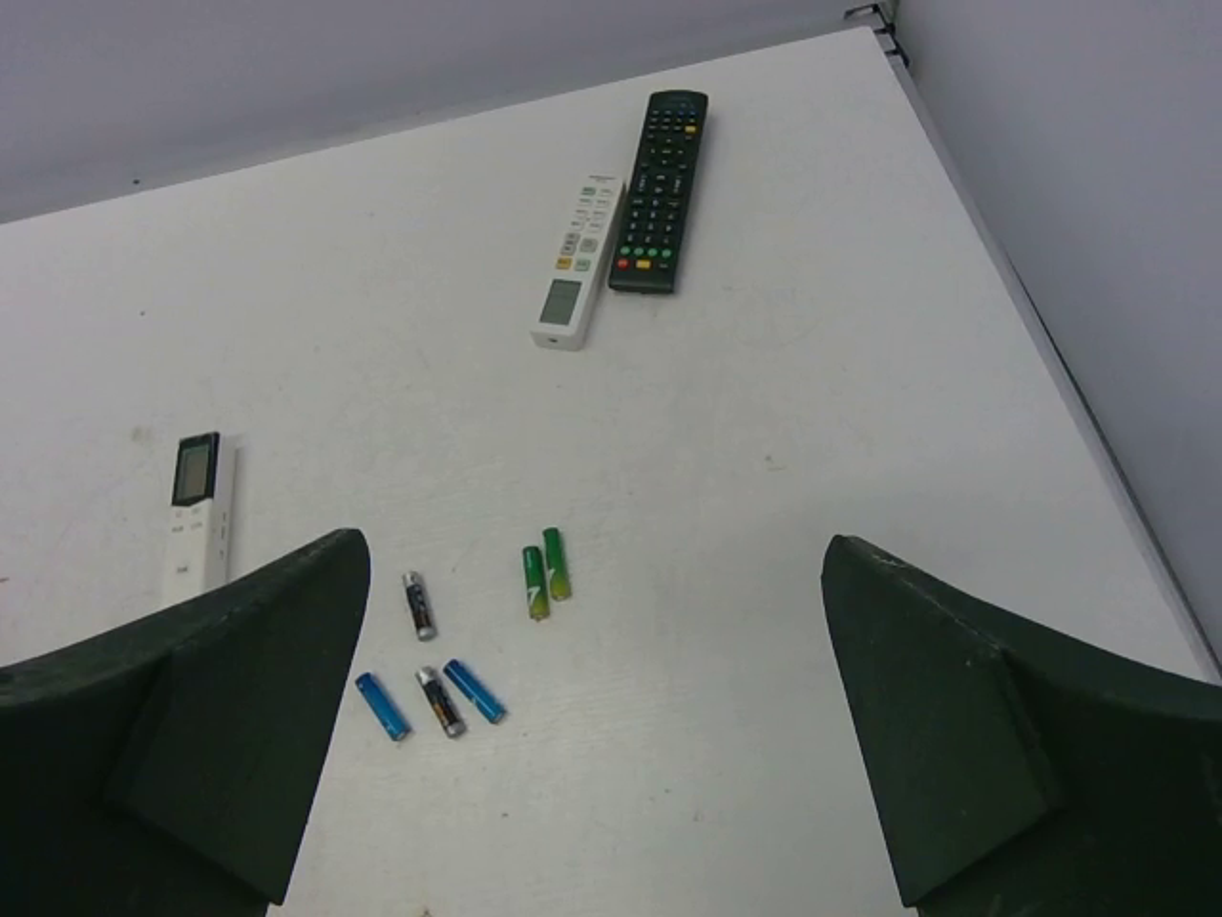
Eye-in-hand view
Measured across, the black remote @ (x=663, y=172) comes to 5cm.
For the white remote @ (x=579, y=272), the width is 4cm.
